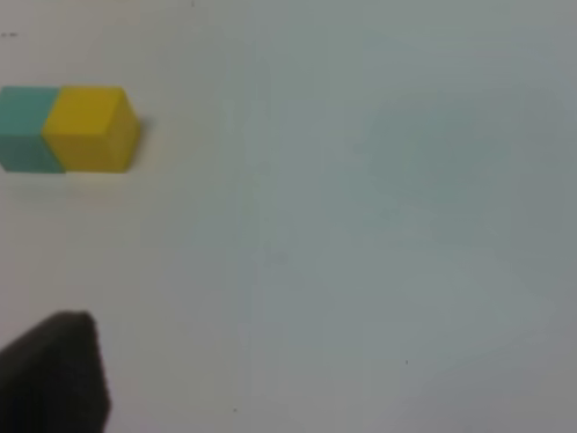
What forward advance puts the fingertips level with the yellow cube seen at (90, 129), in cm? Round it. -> 30 cm
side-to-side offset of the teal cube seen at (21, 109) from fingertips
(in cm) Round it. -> left: 21 cm
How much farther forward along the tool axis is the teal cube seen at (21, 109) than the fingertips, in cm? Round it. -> 32 cm
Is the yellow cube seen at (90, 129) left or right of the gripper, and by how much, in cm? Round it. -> left: 17 cm
